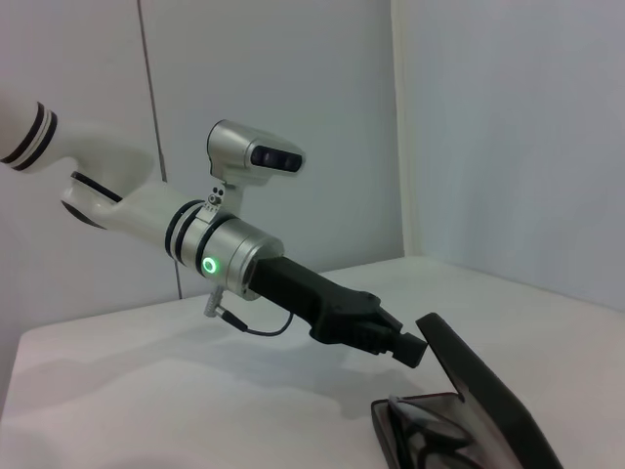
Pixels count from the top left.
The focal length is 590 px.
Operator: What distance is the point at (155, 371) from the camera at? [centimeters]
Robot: 55.6
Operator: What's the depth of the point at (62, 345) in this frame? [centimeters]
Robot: 63.9
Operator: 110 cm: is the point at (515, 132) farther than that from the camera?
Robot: No
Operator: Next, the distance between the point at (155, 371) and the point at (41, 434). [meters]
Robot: 0.121
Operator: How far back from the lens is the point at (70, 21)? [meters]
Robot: 0.665
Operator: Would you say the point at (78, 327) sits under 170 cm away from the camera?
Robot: Yes
